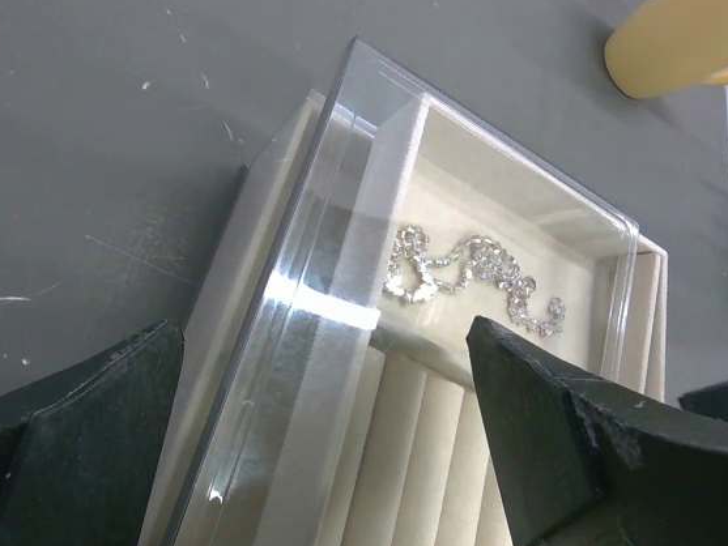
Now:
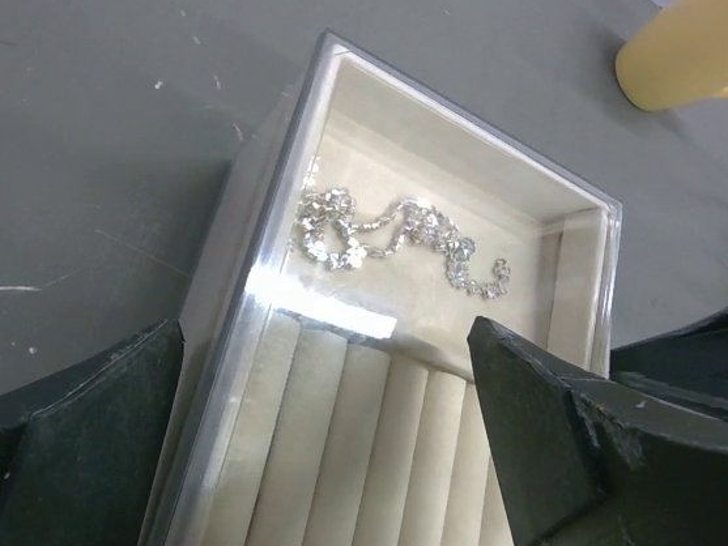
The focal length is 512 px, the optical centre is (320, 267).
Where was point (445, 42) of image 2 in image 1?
[434, 35]
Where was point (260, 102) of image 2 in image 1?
[250, 100]
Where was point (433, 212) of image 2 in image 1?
moved
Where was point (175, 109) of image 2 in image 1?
[164, 109]
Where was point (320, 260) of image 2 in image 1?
moved
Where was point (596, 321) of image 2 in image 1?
moved
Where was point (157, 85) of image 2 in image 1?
[144, 86]
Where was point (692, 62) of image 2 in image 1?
[681, 49]
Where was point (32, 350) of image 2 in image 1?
[25, 361]
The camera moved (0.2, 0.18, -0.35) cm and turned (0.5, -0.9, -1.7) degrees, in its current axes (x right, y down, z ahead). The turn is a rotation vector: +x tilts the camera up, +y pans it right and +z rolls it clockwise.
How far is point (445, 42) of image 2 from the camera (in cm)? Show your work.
In image 1: (434, 35)
Lens distortion: small
With the camera's turn undone = (434, 35) rotated by (-0.5, 0.9, 1.7) degrees = (449, 43)
Shift in x = 449 - 445 = 4 px, too small to triangulate
Depth by eye ≈ 33.2 cm
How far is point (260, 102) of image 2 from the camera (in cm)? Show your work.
In image 1: (250, 100)
Lens distortion: small
With the camera's turn undone = (250, 100) rotated by (-0.5, 0.9, 1.7) degrees = (263, 103)
Shift in x = 263 - 260 = 3 px, too small to triangulate
Depth by eye ≈ 26.3 cm
